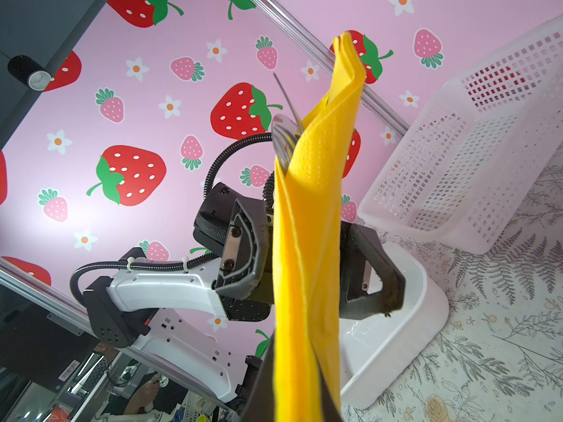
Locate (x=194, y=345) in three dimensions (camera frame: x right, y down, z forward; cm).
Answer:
(-15.2, 22.1, 42.6)

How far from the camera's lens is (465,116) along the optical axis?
1.645 feet

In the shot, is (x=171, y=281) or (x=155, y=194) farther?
(x=155, y=194)

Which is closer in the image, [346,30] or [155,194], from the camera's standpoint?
[346,30]

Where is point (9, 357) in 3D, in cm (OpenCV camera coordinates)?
(-74.2, 37.6, 68.8)

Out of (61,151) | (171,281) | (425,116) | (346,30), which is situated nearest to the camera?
(171,281)

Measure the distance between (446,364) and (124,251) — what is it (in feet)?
2.62

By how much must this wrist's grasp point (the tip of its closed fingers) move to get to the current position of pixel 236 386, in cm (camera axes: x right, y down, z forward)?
(-8.2, 24.3, 33.5)

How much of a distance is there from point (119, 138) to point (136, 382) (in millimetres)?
766

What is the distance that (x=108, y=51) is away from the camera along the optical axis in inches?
26.94

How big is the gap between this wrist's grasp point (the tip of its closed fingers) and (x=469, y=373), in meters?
0.31

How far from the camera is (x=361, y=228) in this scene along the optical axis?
0.17 metres

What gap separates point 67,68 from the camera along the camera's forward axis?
67.3 centimetres

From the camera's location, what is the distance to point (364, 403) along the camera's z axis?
0.35 meters

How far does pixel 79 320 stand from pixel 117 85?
0.62 m

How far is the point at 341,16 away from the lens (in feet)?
2.03

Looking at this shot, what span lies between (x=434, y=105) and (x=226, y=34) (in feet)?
2.04

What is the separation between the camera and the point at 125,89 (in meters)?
0.70

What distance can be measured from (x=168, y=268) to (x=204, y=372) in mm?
208

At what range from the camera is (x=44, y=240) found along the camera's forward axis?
2.271 ft

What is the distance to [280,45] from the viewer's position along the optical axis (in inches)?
29.41

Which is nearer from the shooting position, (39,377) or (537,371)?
(537,371)

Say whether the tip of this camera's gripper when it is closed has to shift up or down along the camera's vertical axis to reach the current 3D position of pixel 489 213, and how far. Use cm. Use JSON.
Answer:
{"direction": "up", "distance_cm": 4.5}

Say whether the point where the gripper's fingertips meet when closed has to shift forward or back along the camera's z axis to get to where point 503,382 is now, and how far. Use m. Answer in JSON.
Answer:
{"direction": "forward", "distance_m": 0.145}

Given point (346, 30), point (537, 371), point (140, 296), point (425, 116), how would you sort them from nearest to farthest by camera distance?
point (537, 371), point (140, 296), point (425, 116), point (346, 30)

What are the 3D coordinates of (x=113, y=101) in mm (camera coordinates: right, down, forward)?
(-480, -294, 693)

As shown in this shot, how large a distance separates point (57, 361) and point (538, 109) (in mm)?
1205
